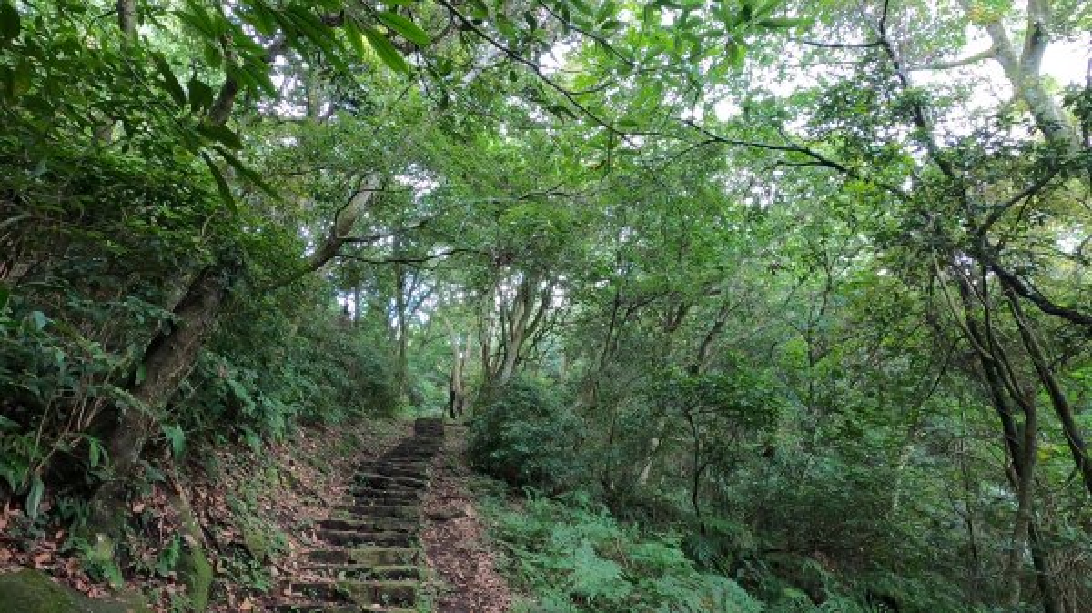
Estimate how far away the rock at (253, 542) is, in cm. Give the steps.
Edges: (252, 527), (259, 560)
True size ~ 29.4 cm
Size in pixels = sqrt((259 - 252)**2 + (560 - 527)**2) = 34 px
Focal length ~ 590 px
Depth = focal length * true size / size in pixels = 590 * 29.4 / 34 = 510.2 cm
